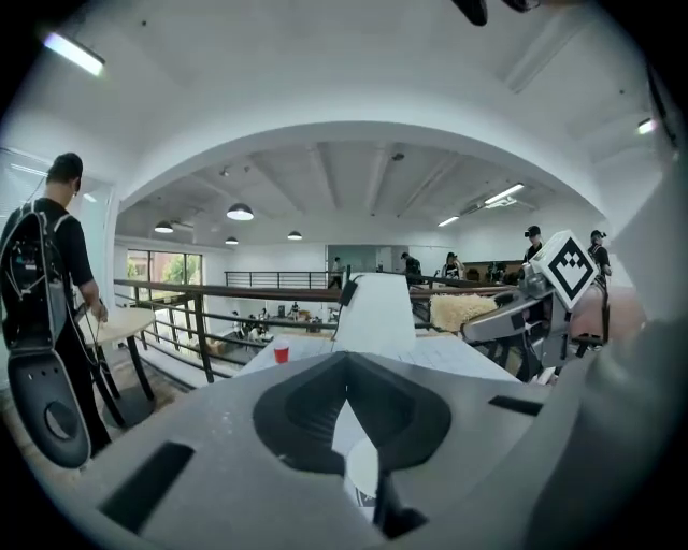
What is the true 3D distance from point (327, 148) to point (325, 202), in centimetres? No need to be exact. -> It's about 231 cm.
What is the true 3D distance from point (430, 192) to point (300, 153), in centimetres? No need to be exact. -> It's about 361 cm.
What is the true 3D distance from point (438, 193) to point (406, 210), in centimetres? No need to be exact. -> It's about 125 cm.
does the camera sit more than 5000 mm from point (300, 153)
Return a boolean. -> false
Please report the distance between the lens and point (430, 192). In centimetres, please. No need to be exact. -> Looks like 408 cm.
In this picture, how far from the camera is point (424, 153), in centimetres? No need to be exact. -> That's 270 cm.
